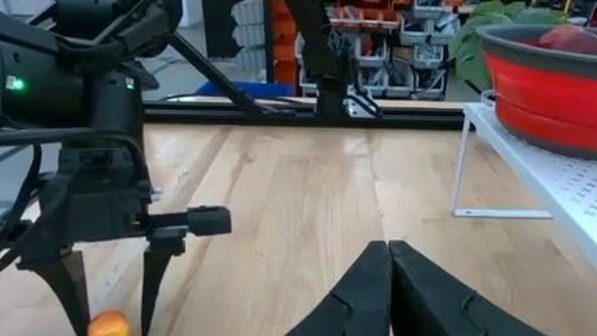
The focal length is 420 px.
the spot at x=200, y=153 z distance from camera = 26.6 inches
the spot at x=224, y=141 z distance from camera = 28.3 inches
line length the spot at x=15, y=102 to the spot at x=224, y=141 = 18.0 inches
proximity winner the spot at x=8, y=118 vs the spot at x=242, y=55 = the spot at x=8, y=118
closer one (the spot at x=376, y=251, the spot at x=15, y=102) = the spot at x=376, y=251
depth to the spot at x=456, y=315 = 2.5 inches
